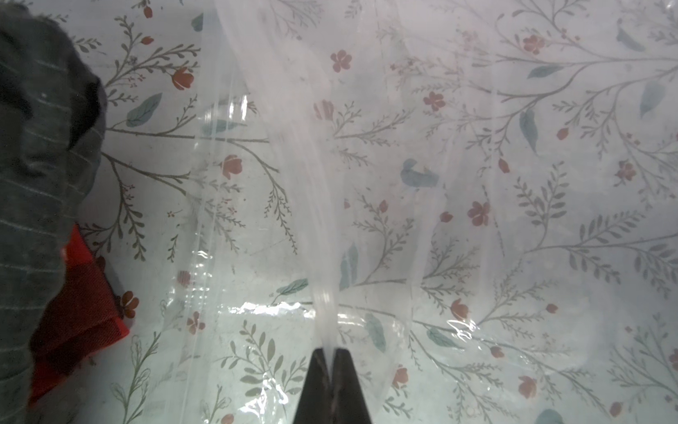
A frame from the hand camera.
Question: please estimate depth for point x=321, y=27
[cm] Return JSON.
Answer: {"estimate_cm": 21.2}

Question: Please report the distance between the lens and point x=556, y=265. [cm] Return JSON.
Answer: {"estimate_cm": 18.5}

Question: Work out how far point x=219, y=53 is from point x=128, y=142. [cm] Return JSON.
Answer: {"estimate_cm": 9.0}

